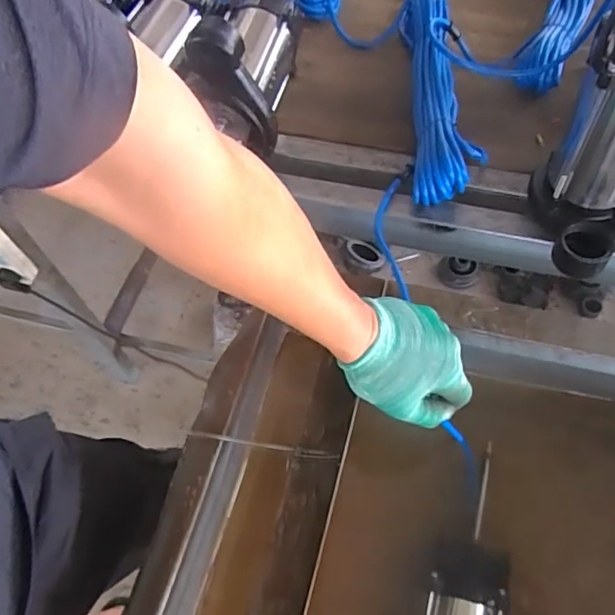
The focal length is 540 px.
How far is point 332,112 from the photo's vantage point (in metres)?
0.74

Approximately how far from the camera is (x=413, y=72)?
2.389 ft

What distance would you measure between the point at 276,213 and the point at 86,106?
126 millimetres

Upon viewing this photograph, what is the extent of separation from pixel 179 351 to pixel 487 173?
0.87 metres

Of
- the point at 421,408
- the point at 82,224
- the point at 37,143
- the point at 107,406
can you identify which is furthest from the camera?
the point at 82,224

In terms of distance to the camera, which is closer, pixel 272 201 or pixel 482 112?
pixel 272 201

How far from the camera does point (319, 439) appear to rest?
1.645 ft

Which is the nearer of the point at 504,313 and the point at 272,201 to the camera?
the point at 272,201

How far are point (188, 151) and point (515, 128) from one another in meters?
0.56

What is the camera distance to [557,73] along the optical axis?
0.68 metres

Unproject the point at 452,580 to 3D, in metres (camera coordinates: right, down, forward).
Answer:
(0.154, 0.291, 0.541)

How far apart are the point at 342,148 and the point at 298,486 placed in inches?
16.90

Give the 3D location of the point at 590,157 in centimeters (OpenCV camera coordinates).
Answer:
(28.3, -14.9, 53.0)

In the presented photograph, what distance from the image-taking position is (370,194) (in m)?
0.65

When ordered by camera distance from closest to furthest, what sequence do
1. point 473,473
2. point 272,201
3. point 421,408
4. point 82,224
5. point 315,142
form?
1. point 272,201
2. point 421,408
3. point 473,473
4. point 315,142
5. point 82,224

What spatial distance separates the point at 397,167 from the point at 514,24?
0.30 meters

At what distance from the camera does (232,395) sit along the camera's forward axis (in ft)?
1.72

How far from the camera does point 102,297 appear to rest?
152.5cm

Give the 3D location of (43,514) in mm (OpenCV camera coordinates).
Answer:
(-247, 196, 510)

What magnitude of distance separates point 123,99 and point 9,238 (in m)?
0.79

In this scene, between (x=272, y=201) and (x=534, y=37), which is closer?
(x=272, y=201)

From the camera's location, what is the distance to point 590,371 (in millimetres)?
548

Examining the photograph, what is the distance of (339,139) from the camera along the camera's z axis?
0.71m
